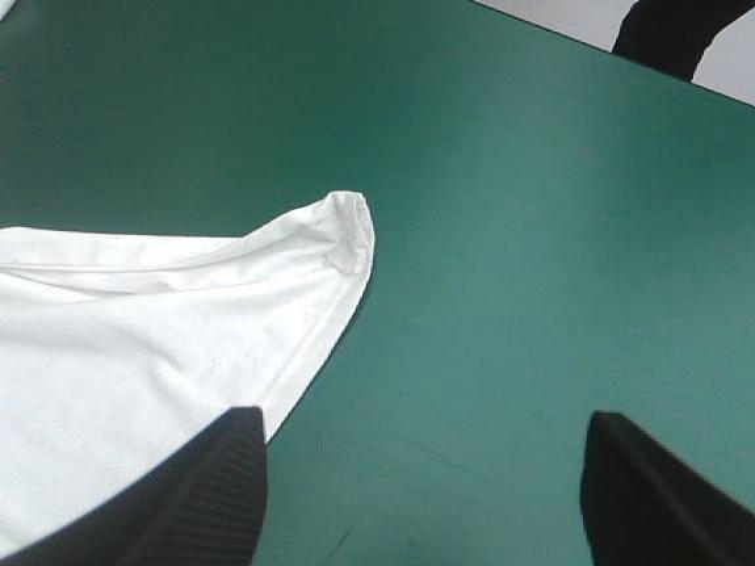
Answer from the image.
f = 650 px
- tool tip to the T-shirt at (130, 327): 33.0 centimeters.
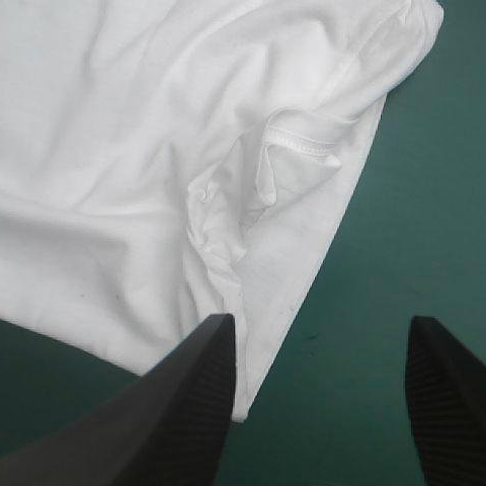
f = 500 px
- tool tip to the white T-shirt at (106, 141): 21.5 centimeters.
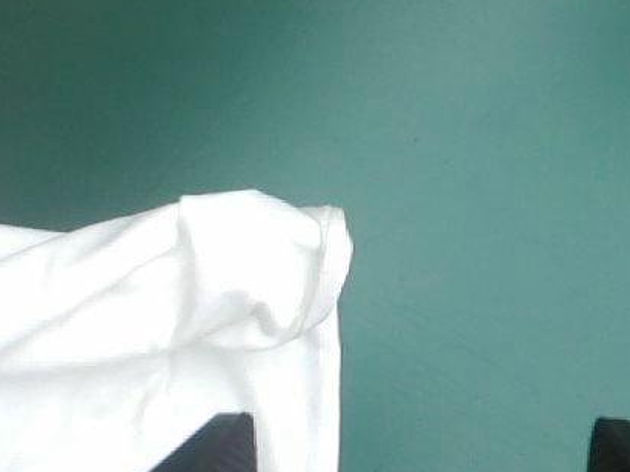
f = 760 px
- tool tip to the T-shirt at (111, 343): 20.3 centimeters.
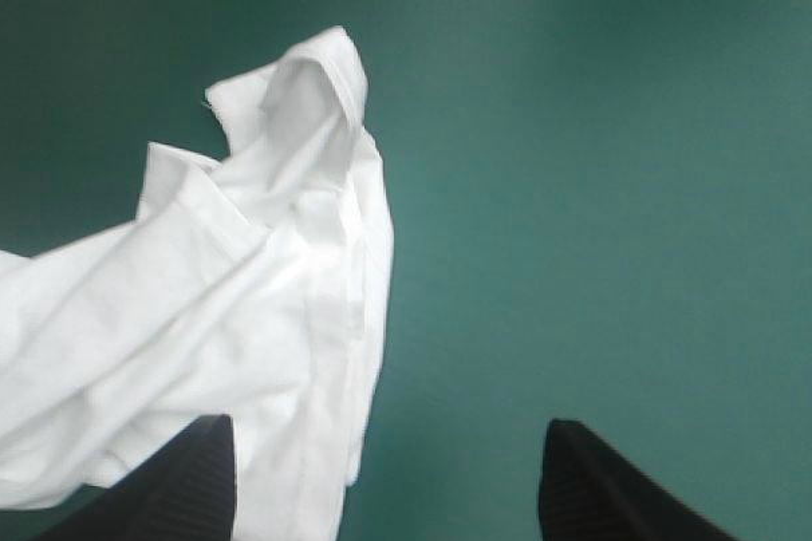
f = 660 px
- tool tip to the T-shirt at (224, 308): 25.8 centimeters.
